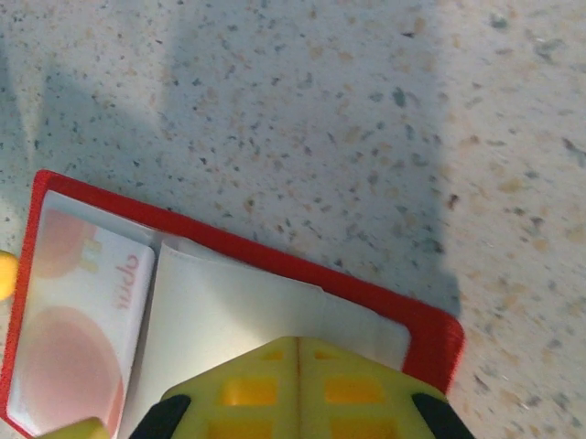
Which object has the greater depth, point (50, 17) or point (552, 22)? point (50, 17)
Can you see whether point (568, 281) or point (150, 358) is farther from the camera? point (150, 358)
Of point (264, 240) and point (495, 230), which has the smaller depth? point (495, 230)
Now find how far point (568, 281) is from point (495, 230). [cm] 1.8
What distance separates point (493, 239) from the camera? [cm] 8.2
need distance point (50, 17) to point (150, 358)
[cm] 14.9
